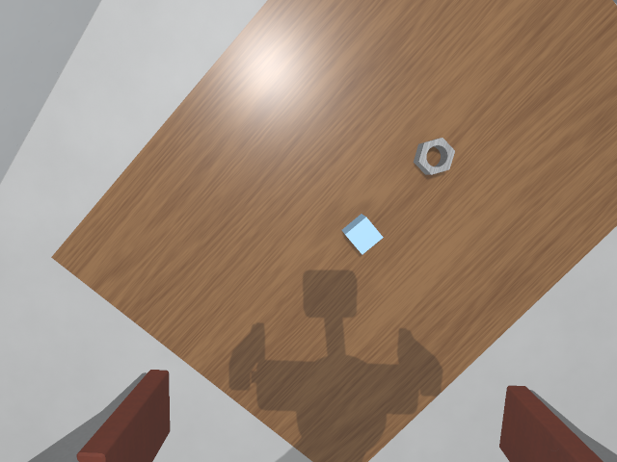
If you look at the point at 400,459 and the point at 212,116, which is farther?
the point at 400,459

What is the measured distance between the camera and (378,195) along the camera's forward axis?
29.3cm

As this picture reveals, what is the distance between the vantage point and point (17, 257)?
292mm

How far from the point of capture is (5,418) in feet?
1.04

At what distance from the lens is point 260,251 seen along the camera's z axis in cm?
29.7

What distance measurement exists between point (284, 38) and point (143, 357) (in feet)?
0.96

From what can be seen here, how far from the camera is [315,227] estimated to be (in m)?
0.29

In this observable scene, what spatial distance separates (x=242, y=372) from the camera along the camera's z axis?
12.42 inches

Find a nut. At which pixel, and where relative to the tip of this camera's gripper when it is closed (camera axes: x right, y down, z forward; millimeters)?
(443,160), offset (100, -115, 166)

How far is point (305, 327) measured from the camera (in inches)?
12.22

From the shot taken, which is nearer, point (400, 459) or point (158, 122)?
point (158, 122)

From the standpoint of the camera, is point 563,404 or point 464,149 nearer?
point 464,149

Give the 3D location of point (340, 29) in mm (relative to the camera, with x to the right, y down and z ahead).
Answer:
(25, -155, 270)

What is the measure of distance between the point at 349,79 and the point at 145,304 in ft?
0.83

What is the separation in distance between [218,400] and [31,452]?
0.589 feet

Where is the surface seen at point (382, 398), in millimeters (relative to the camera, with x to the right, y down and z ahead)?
(68, 156, 325)

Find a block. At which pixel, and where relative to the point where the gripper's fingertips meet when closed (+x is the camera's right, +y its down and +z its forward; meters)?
(362,233), offset (0.033, -0.057, 0.160)

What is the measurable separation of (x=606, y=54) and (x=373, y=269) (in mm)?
253

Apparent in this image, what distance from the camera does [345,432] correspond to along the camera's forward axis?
329 mm
